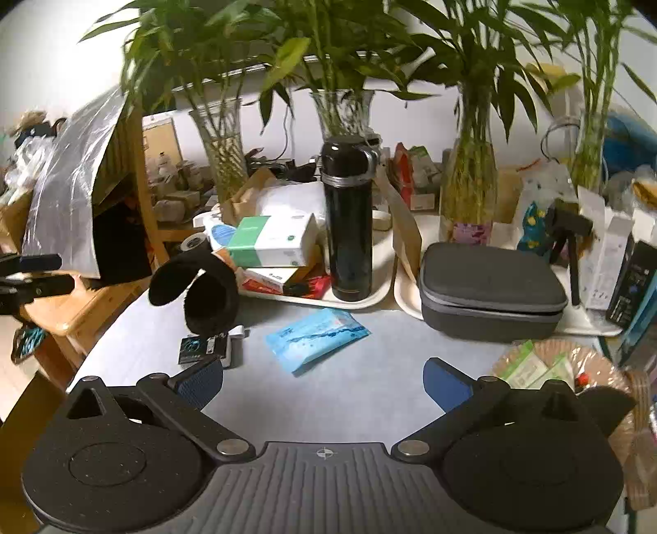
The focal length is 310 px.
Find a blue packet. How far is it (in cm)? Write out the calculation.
Location: (317, 339)
Opposite edges: (277, 358), (352, 316)
Span in pixels = sqrt((352 - 277)**2 + (358 - 316)**2) = 86 px
Actual span ~ 12.2 cm
Depth = focal length * actual span / span in pixels = 310 * 12.2 / 86 = 44.0 cm
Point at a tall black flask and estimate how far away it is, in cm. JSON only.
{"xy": [348, 222], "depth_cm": 39.1}
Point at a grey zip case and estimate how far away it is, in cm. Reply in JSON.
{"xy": [490, 286], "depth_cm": 34.9}
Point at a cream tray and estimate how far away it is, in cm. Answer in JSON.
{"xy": [382, 284], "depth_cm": 48.0}
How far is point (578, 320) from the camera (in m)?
0.369
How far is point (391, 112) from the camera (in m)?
0.865
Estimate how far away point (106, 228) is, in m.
0.633
